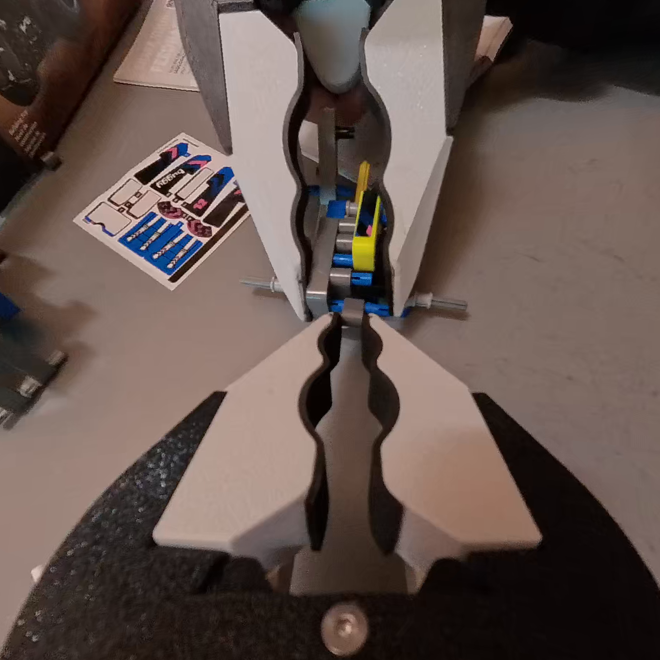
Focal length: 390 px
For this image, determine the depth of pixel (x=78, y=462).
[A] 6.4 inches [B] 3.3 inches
[A]
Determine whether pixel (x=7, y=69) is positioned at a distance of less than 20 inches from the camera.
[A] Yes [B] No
[A]
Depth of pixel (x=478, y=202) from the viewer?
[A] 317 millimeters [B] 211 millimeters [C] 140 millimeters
[B]
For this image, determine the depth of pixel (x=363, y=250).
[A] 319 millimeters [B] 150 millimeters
[B]
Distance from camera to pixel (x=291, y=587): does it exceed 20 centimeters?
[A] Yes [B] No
[B]
